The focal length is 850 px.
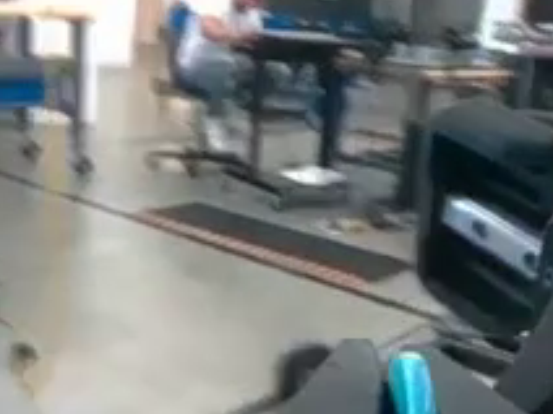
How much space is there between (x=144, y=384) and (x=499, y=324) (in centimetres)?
242.8

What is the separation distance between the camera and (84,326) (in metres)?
2.948

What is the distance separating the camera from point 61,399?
2431 millimetres

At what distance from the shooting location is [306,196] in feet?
15.674

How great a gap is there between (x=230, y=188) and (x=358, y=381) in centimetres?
493.4

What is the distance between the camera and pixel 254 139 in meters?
5.018

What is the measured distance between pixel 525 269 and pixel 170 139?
5597mm

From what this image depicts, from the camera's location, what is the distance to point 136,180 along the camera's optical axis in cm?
500.7

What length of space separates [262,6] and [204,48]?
1.627 ft

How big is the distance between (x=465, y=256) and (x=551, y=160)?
41mm

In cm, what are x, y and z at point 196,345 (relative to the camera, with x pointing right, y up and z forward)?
(-26.8, -47.2, 288.0)

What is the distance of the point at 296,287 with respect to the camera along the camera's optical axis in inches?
138.74

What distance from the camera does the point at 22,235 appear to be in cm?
386.5

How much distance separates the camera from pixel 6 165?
509.1 centimetres

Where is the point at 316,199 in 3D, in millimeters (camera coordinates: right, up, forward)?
(233, 41, 4787)

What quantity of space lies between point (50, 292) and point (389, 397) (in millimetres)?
3263

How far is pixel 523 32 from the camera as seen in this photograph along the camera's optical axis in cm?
516.3

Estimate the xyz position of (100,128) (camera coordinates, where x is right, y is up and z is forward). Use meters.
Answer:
(-1.185, 0.525, 5.796)
